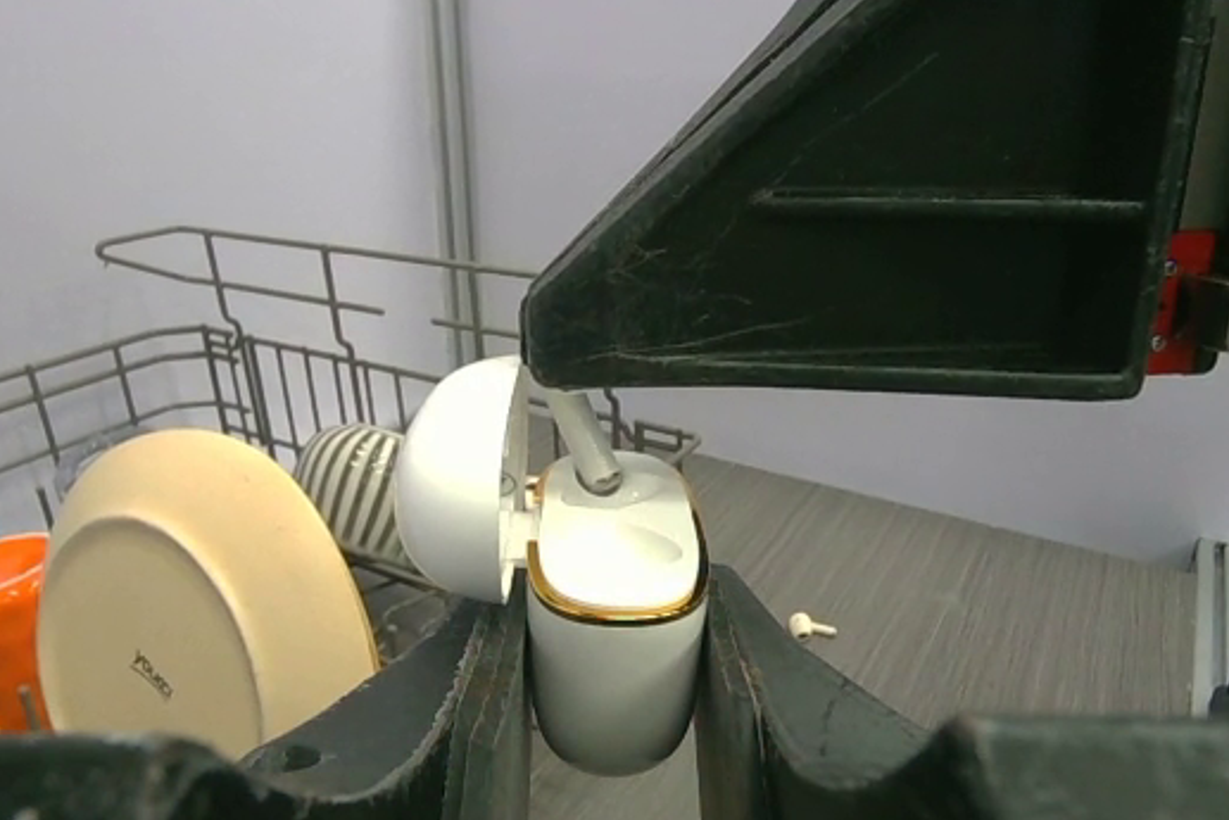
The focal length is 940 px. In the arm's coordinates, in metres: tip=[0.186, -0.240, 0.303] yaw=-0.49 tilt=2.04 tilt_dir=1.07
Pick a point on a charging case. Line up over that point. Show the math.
Charging case: at (616, 638)
Spot straight below the gripper: (616, 582)
Gap right in the picture ~ 0.001 m
Gap up in the picture ~ -0.039 m
Picture right, in the arm's axes = (cos(yaw), sin(yaw)) = (cos(-0.49), sin(-0.49)) = (0.882, -0.471)
Picture up, in the arm's axes = (-sin(yaw), cos(yaw)) = (0.471, 0.882)
Move = gap right * picture right + gap up * picture up = 0.001 * (0.882, -0.471) + (-0.039) * (0.471, 0.882) = (-0.017, -0.035) m
Goal = tip + move = (0.186, -0.240) + (-0.017, -0.035) = (0.169, -0.275) m
Length of the move = sqrt((-0.017)**2 + (-0.035)**2) = 0.039 m
Lined up to begin with (within 0.02 m)? 0.039 >= 0.02, so no
